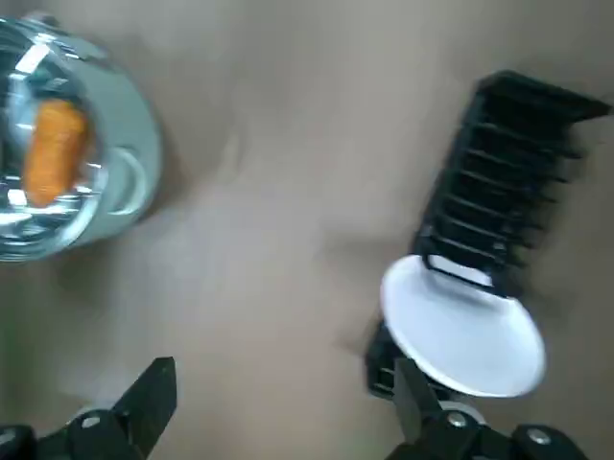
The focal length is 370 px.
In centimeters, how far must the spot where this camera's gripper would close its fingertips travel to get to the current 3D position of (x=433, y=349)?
27.9

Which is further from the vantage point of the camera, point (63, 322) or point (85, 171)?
point (63, 322)

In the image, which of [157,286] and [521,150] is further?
[157,286]

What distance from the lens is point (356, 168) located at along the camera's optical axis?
480mm

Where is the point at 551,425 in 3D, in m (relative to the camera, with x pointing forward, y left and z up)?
(0.532, -0.350, -0.279)

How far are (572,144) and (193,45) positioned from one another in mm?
485

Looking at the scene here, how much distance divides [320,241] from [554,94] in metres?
0.307

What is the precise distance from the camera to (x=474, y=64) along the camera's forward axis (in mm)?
441

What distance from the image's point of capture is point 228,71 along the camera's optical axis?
46.8 centimetres

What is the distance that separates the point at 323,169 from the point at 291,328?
23.1 cm

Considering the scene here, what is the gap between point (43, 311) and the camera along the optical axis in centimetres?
56.6

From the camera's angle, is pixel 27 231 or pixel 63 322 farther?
pixel 63 322

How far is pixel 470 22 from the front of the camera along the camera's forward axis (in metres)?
0.432

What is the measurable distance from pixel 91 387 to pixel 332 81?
0.589m

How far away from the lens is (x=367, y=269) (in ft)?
1.663

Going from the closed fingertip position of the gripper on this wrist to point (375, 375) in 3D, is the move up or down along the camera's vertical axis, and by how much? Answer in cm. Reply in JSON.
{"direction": "down", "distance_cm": 12.6}

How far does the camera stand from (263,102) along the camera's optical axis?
47.3 cm

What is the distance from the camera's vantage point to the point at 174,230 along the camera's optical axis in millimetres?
520

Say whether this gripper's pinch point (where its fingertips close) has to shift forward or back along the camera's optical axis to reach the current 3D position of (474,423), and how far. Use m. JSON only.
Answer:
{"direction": "back", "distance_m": 0.060}

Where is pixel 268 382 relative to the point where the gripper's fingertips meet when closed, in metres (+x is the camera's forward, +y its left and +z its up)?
(0.403, 0.052, -0.174)

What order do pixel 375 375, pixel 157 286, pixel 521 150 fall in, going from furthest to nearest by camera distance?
pixel 157 286
pixel 375 375
pixel 521 150

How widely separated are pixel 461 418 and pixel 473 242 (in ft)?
1.279

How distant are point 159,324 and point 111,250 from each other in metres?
0.129

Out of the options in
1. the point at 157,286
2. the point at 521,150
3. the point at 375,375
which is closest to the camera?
the point at 521,150

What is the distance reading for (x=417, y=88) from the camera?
45.2 cm

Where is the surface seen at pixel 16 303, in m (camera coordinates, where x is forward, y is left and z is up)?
(0.567, 0.449, -0.110)

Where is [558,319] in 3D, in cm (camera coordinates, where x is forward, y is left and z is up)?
(49.8, -33.8, -11.9)
